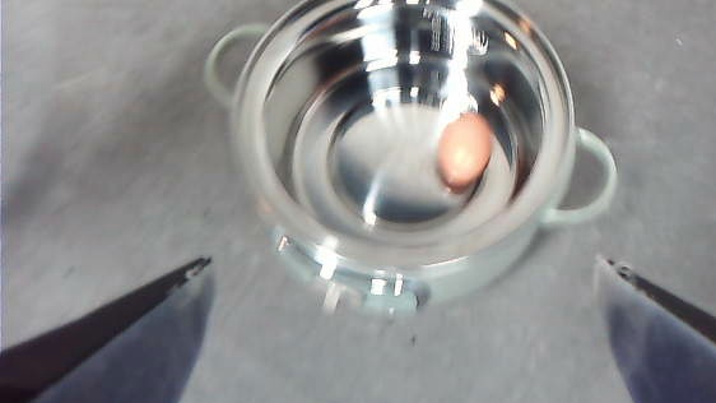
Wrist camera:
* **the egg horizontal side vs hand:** Right.
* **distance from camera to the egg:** 46.8cm.
